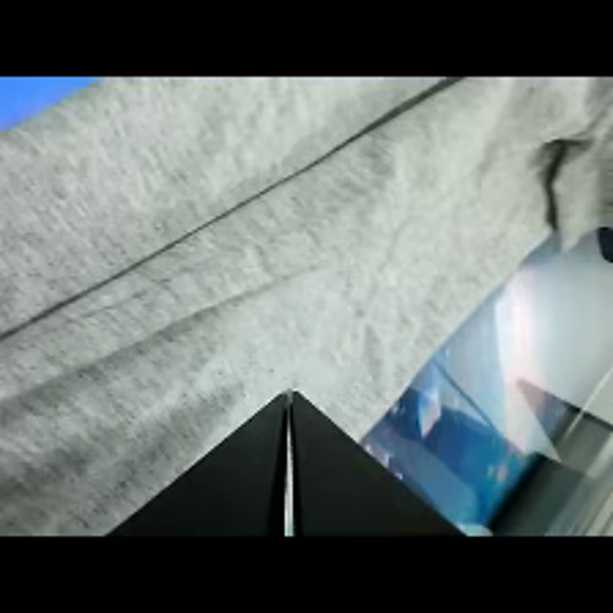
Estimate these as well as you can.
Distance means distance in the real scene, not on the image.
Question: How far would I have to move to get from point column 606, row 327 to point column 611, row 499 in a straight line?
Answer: I get 21.0 cm.

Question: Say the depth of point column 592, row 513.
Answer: The camera is 54.7 cm from point column 592, row 513.

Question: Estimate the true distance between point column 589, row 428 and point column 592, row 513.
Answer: roughly 10.9 cm

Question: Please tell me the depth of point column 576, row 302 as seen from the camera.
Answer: Looks like 39.2 cm.

